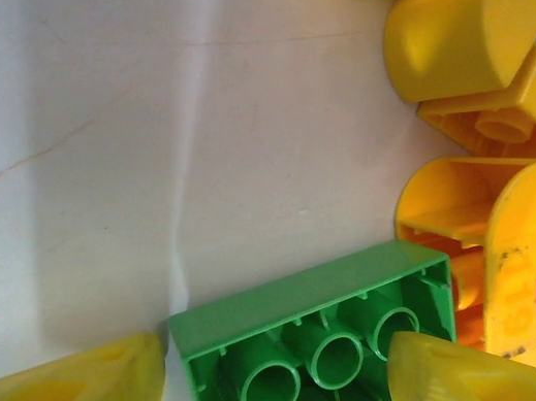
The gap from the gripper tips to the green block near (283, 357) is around 5 mm.
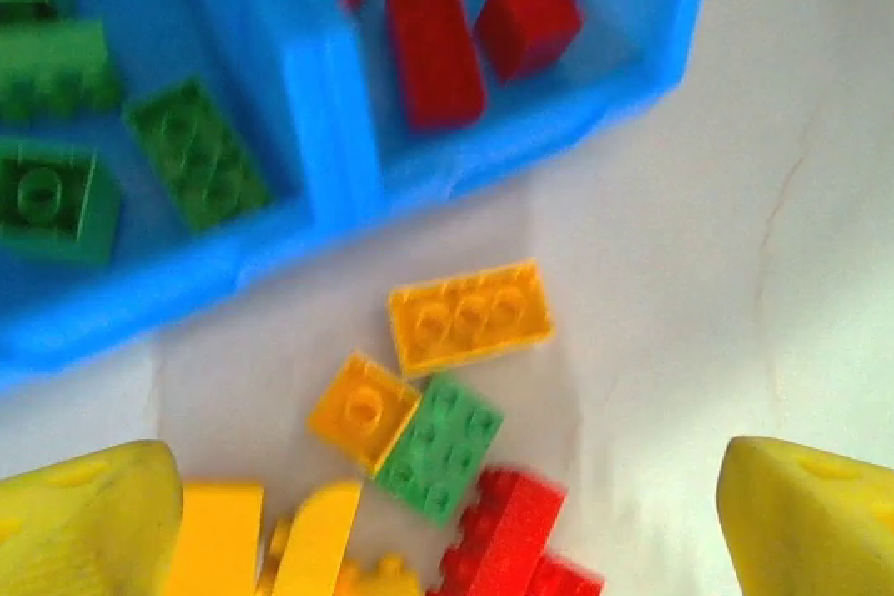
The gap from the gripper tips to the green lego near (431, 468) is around 157 mm.
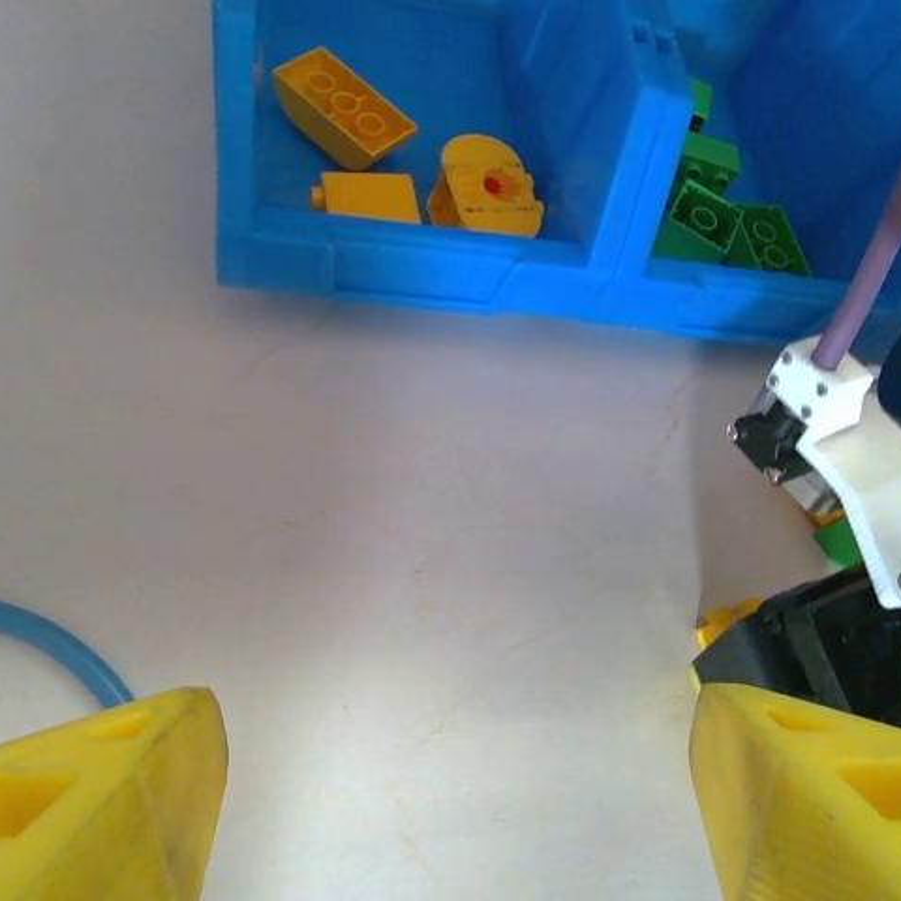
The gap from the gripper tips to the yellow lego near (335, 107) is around 309 mm.
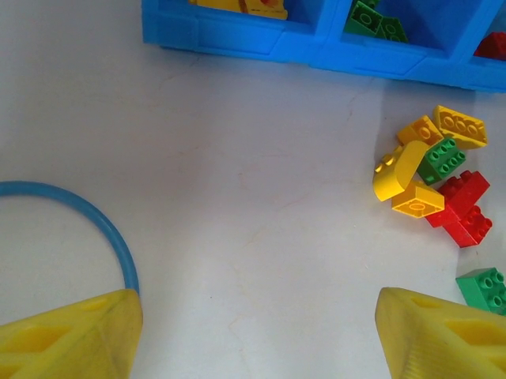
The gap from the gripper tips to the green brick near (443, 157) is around 301 mm.
